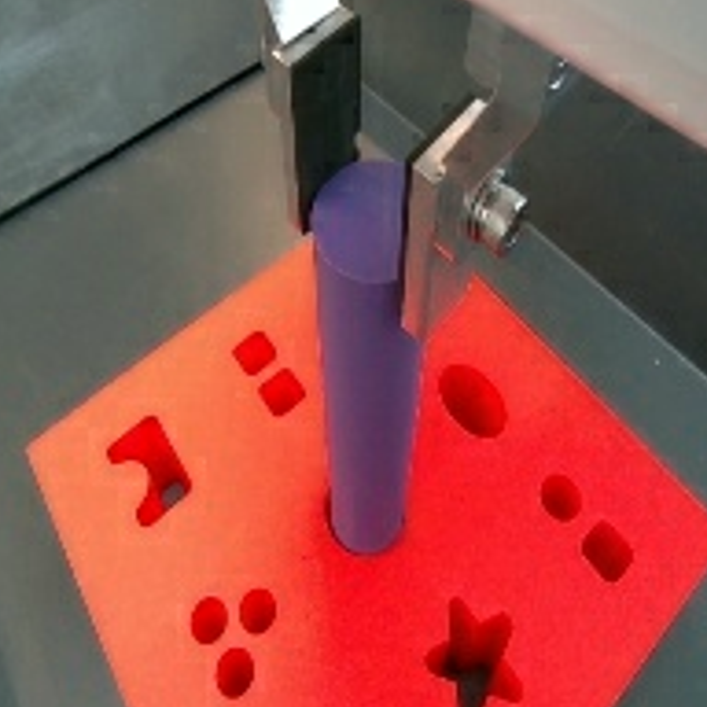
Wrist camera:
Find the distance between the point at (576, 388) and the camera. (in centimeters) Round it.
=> Close to 28 centimeters.
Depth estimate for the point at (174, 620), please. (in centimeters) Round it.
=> The depth is 23 centimeters.
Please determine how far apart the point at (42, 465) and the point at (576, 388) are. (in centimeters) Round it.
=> Just about 26 centimeters.
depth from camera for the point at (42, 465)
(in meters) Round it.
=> The depth is 0.27 meters.
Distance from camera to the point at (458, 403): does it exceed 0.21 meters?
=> Yes
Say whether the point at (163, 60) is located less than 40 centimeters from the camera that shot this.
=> No
